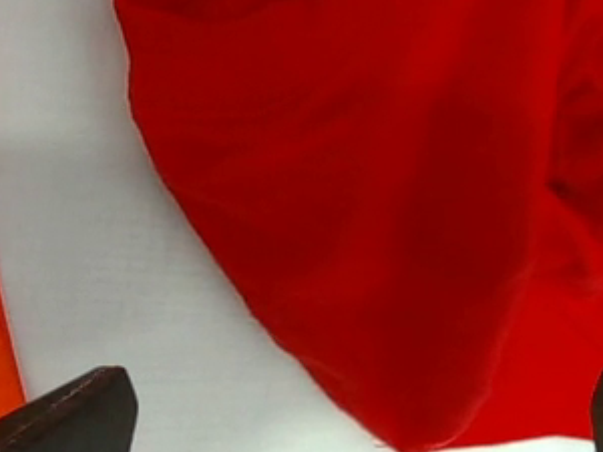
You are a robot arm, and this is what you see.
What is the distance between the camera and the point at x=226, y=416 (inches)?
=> 9 in
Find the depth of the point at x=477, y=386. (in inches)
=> 8 in
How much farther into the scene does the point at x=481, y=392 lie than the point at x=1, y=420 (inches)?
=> 4 in
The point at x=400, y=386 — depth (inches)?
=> 8 in
